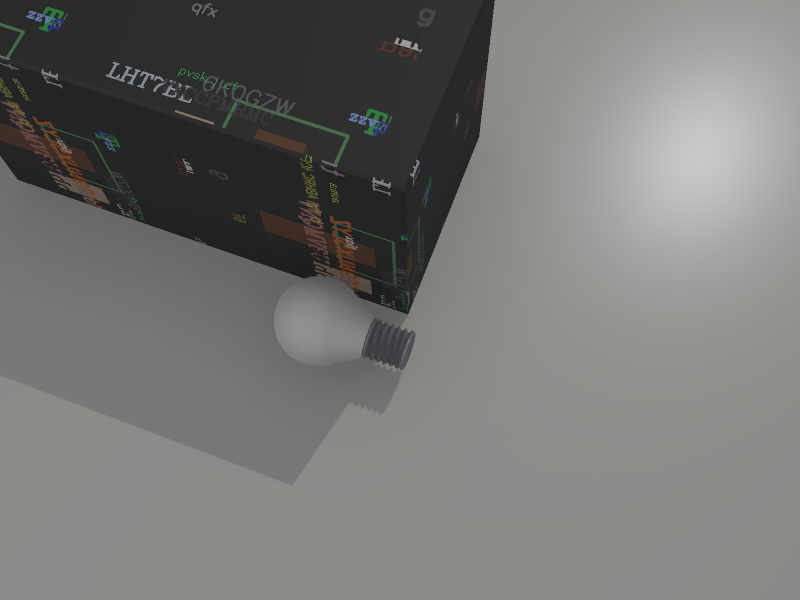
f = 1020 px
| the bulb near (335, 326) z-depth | 0.28m |
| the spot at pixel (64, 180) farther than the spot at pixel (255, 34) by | 0.06m |
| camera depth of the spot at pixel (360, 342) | 0.28m |
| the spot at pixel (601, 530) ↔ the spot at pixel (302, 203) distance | 0.12m |
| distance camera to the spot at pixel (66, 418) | 0.29m |
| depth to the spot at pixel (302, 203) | 0.26m |
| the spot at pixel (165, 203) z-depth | 0.29m |
